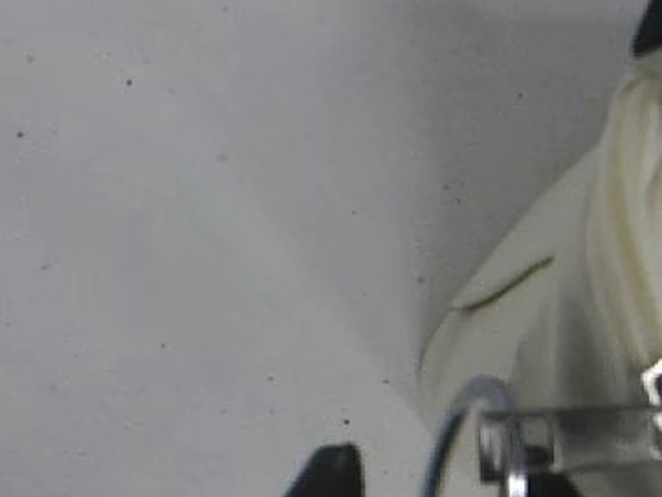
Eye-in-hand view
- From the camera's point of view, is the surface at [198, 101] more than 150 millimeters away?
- Yes.
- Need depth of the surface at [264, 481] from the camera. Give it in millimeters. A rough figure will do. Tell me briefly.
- It's about 225 millimeters away.
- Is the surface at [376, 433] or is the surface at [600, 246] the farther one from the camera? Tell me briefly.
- Farther: the surface at [376, 433]
